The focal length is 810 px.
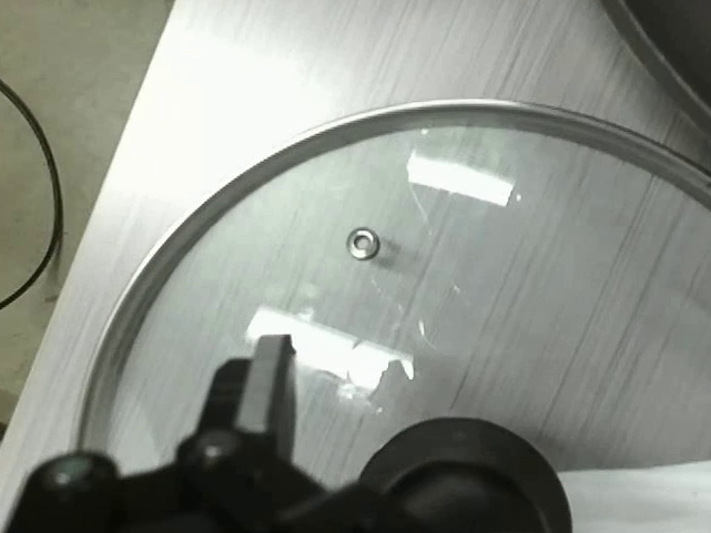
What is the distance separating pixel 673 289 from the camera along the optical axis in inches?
9.82

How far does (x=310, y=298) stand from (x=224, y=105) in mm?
71

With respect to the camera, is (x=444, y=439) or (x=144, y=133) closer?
(x=444, y=439)

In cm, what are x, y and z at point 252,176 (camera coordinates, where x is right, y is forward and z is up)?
(-3.4, 26.9, 3.0)

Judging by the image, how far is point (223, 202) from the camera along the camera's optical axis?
0.271 m

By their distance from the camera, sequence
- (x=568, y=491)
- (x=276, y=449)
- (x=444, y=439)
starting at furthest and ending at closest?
1. (x=568, y=491)
2. (x=444, y=439)
3. (x=276, y=449)

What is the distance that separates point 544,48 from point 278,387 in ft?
0.557

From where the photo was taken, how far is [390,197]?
0.263 metres

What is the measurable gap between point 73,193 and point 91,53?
0.677 ft

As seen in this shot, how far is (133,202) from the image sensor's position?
10.97 inches

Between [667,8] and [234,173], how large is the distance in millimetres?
142

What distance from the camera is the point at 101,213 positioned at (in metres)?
0.280

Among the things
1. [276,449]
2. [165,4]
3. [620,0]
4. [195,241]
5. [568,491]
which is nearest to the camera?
[276,449]

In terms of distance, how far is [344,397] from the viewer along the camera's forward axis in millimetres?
266

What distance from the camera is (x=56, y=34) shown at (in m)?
1.203

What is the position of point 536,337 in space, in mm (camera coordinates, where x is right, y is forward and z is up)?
(57, 256, -22)

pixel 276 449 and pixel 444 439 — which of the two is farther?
pixel 444 439

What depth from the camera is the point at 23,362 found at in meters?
1.218

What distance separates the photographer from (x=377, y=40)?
266 mm

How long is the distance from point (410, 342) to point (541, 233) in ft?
0.178

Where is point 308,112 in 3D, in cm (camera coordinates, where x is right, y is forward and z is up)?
(-1.5, 27.0, 5.1)

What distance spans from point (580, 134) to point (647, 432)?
3.72 inches
